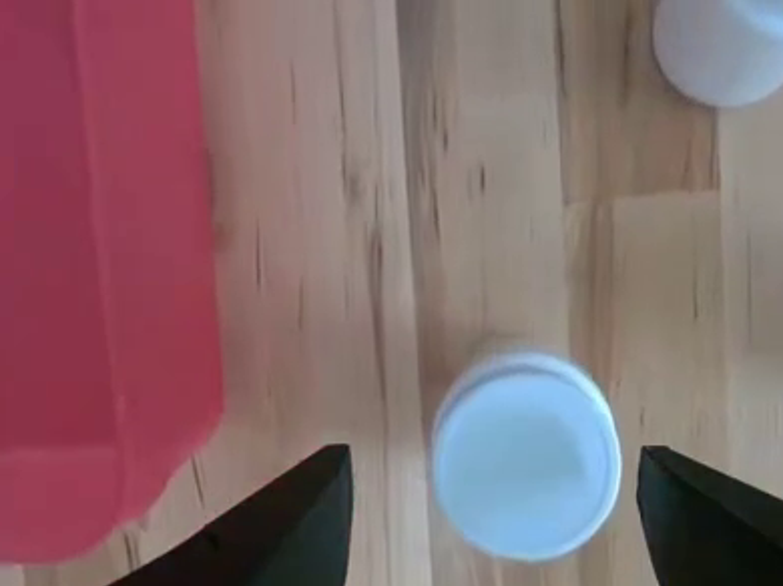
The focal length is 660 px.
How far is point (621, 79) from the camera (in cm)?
18.2
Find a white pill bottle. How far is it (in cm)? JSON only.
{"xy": [737, 43], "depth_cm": 14.2}
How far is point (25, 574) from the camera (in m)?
0.209
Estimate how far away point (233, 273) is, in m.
0.195
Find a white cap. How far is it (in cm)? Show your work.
Location: (527, 460)
Endpoints: (432, 456), (619, 456)
Span in pixels = 619 - 432 = 187 px
Real span ≈ 3.5 cm
Depth = focal length × real span / span in pixels = 660 × 3.5 / 187 = 12.4 cm
